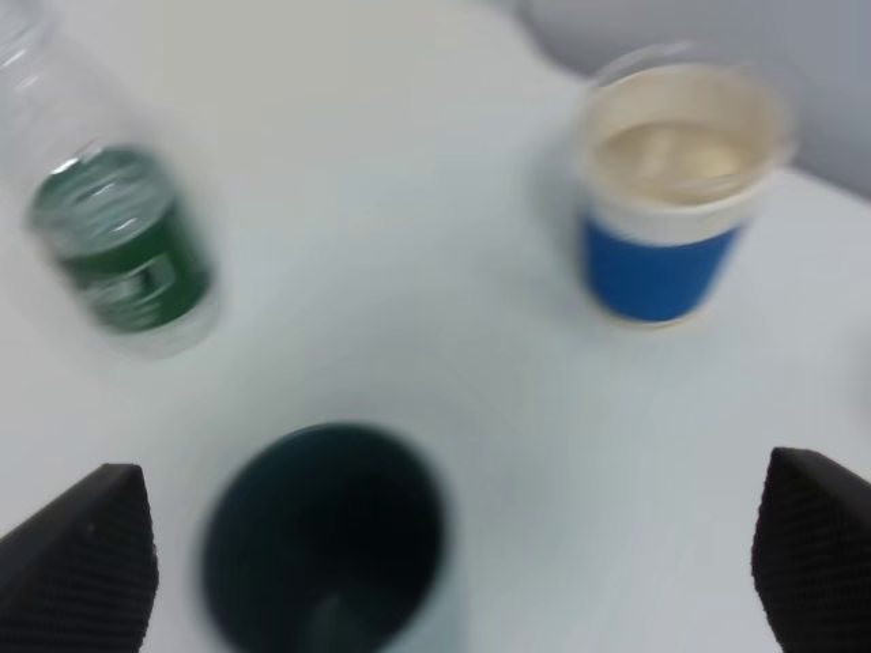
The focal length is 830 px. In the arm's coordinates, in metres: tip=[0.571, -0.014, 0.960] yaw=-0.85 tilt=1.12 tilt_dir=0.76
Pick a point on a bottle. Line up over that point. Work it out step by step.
Bottle: at (120, 245)
Where the gripper would land: below the image
Error right in the image: about -0.131 m
Error up in the image: about 0.191 m
Image right, in the arm's axes = (cos(yaw), sin(yaw)) = (cos(-0.85), sin(-0.85)) = (0.660, -0.751)
Image up, in the arm's axes = (-sin(yaw), cos(yaw)) = (0.751, 0.660)
Move = error right * image right + error up * image up = -0.131 * (0.660, -0.751) + 0.191 * (0.751, 0.660) = (0.057, 0.224) m
Target = tip + move = (0.571, -0.014) + (0.057, 0.224) = (0.628, 0.210) m
Distance to move = sqrt(0.057^2 + 0.224^2) = 0.231 m
Lined up before moving (within 0.02 m)? 0.231 >= 0.02, so no
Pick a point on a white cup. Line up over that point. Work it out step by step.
White cup: at (674, 191)
Where the gripper would land: below the image
Error right in the image: about 0.086 m
Error up in the image: about 0.187 m
Image right, in the arm's axes = (cos(yaw), sin(yaw)) = (cos(-0.85), sin(-0.85)) = (0.660, -0.751)
Image up, in the arm's axes = (-sin(yaw), cos(yaw)) = (0.751, 0.660)
Move = error right * image right + error up * image up = 0.086 * (0.660, -0.751) + 0.187 * (0.751, 0.660) = (0.197, 0.059) m
Target = tip + move = (0.571, -0.014) + (0.197, 0.059) = (0.768, 0.045) m
Distance to move = sqrt(0.197^2 + 0.059^2) = 0.206 m
Lined up before moving (within 0.02 m)? 0.206 >= 0.02, so no
